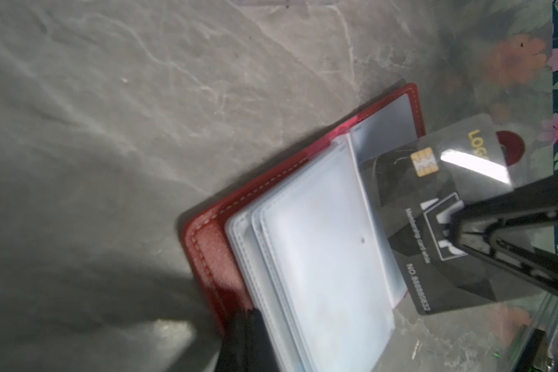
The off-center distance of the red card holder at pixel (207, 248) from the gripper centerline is 1.3 cm left.
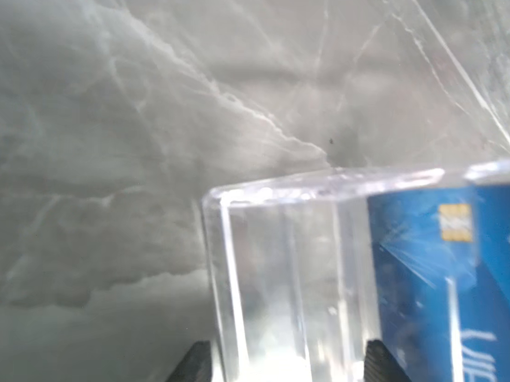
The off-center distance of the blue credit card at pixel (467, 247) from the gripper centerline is 5.4 cm right.
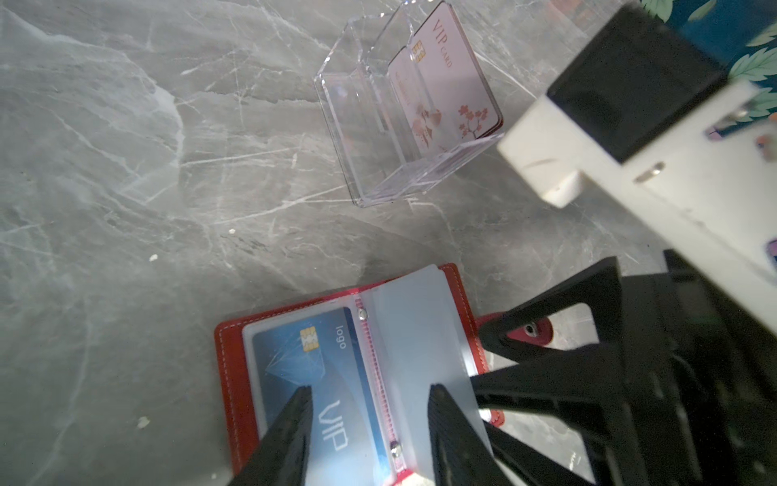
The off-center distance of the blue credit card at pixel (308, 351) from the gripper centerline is 3.4 cm left.
